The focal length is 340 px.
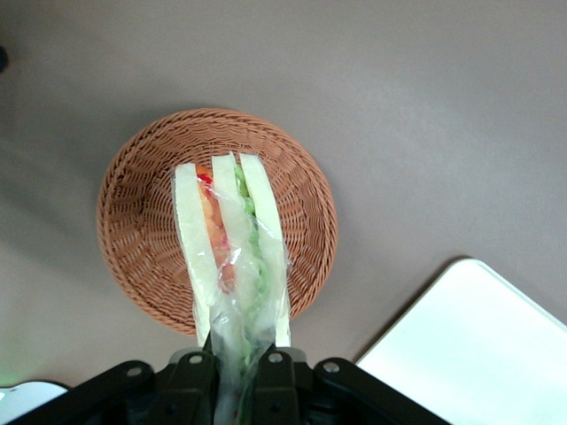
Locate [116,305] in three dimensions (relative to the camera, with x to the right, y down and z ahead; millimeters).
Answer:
(-253, 131, 510)

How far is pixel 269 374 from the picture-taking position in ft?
0.349

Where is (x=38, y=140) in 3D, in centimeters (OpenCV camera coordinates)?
(-32.2, -10.0, 44.5)

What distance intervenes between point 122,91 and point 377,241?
382mm

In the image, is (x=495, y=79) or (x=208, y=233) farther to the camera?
(x=495, y=79)

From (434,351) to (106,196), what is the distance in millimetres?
504

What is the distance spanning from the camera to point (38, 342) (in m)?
0.531

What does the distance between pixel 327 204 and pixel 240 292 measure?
0.274m

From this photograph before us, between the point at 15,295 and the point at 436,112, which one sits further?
the point at 15,295

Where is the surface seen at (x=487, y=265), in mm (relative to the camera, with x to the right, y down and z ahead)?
(281, 67, 475)

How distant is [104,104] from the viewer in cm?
43.0

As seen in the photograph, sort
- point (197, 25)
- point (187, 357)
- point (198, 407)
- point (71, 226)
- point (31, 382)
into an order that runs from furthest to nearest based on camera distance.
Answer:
point (31, 382), point (71, 226), point (197, 25), point (187, 357), point (198, 407)

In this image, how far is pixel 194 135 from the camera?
1.333 feet

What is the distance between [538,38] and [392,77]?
6.63 inches

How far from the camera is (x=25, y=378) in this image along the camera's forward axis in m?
0.551

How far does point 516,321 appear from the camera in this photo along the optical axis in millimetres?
497

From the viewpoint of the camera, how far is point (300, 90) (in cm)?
41.9

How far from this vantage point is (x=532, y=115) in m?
0.420

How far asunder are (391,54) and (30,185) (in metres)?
0.497

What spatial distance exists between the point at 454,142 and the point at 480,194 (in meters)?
0.080

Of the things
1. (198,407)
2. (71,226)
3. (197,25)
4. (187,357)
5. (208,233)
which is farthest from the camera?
(71,226)

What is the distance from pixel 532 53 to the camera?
15.79 inches

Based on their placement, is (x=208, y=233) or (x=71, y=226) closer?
(x=208, y=233)
